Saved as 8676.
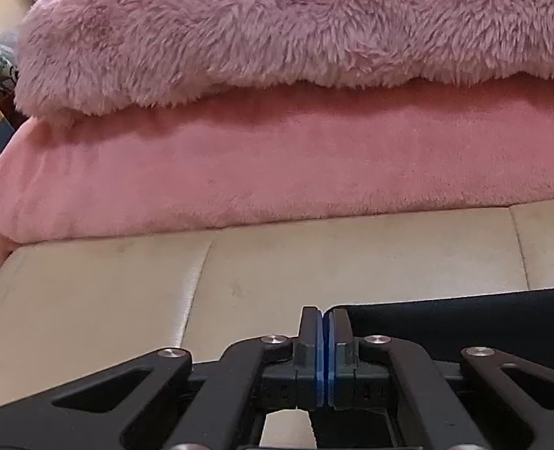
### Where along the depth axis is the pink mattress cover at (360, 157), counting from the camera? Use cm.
30.5

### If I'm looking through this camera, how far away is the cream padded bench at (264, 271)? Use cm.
29.4

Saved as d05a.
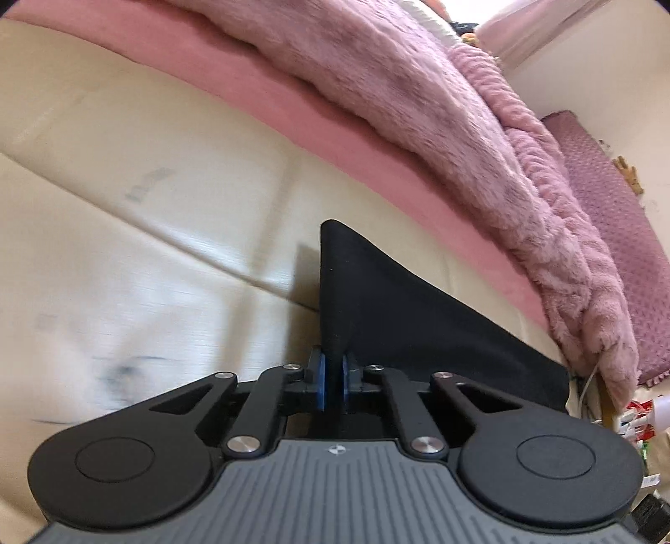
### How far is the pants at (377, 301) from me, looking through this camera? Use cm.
20.0

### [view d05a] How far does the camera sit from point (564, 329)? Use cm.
50.7

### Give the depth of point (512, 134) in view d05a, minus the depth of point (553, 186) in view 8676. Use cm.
76.6

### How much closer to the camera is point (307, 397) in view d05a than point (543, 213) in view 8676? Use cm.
15.7

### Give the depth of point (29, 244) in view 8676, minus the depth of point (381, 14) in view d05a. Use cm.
-33.0

